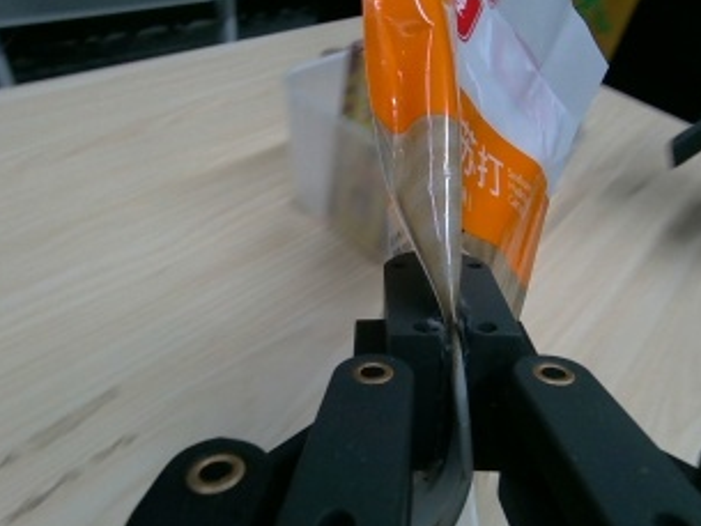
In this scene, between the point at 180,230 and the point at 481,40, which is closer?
the point at 481,40

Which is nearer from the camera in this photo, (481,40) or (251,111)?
(481,40)

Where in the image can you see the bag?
(472,134)

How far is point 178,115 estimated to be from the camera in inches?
16.75

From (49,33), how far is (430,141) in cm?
186.5

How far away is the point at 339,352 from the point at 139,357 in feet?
0.333

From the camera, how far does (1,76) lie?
1514mm

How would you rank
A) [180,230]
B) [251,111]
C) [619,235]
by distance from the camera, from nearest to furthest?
[180,230] < [619,235] < [251,111]

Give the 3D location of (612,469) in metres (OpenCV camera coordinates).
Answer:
(0.028, 0.022, 0.052)

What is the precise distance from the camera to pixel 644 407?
0.891 feet

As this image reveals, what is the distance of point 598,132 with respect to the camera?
1.697 feet

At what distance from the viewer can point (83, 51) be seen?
168.3 cm

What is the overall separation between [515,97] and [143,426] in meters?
0.210

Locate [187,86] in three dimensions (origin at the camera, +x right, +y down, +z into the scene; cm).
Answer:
(-14.9, -16.3, 46.6)

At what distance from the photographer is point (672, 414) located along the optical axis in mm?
270

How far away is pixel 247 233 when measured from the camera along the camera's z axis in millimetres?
333

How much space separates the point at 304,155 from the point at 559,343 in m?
0.198

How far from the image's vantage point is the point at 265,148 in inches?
16.07
